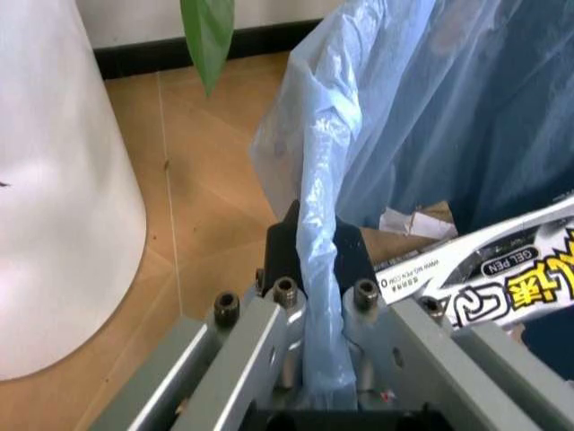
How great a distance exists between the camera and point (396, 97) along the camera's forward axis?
17.1cm

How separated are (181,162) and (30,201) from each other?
1.140ft

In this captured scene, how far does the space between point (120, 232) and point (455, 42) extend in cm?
45.3

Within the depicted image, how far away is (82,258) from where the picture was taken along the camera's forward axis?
0.377m

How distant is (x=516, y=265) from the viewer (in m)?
0.141

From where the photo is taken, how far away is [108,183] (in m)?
0.395

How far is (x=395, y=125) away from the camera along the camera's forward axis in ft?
0.591

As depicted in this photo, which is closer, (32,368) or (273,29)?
(32,368)

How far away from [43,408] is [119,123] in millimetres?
448

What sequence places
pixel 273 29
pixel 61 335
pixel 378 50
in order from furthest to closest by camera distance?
pixel 273 29
pixel 61 335
pixel 378 50

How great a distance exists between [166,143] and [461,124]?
60.3 centimetres

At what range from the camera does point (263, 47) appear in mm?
804

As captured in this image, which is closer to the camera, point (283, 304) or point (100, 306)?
point (283, 304)

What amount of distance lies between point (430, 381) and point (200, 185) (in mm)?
583

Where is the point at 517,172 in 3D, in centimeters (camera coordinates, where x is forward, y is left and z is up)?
(17.7, -14.3, 2.0)

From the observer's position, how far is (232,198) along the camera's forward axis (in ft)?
1.954

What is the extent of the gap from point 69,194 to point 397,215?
34.9cm

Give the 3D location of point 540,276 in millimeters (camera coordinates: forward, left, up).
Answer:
(138, -122, -22)

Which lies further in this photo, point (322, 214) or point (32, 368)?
point (32, 368)

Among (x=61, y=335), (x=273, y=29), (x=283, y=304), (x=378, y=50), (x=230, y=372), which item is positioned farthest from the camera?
(x=273, y=29)

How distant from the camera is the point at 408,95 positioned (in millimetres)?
171

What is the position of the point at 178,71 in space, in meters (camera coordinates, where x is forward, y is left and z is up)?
(0.764, 0.278, 0.285)

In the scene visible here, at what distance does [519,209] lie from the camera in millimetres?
181
